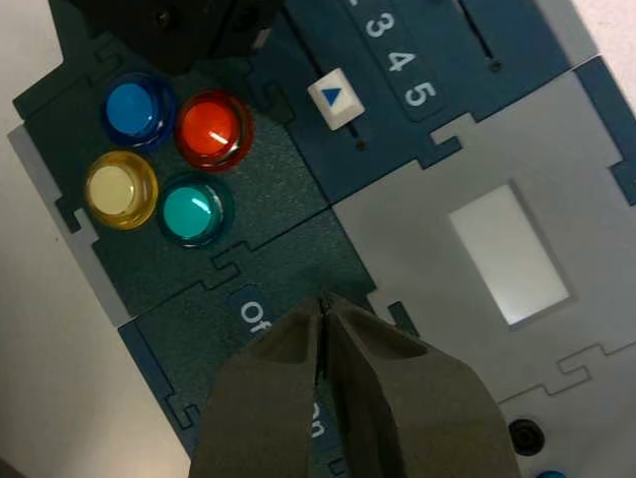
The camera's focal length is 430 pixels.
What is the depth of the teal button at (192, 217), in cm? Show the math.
Physical size ≈ 2.3 cm
Edges: (192, 185), (192, 242)
Size in pixels = 242 - 185 = 57 px
Depth = focal length × physical size / size in pixels = 430 × 2.3 / 57 = 17.4 cm
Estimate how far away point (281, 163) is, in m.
0.17
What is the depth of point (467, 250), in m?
0.17
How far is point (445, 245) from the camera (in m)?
0.17
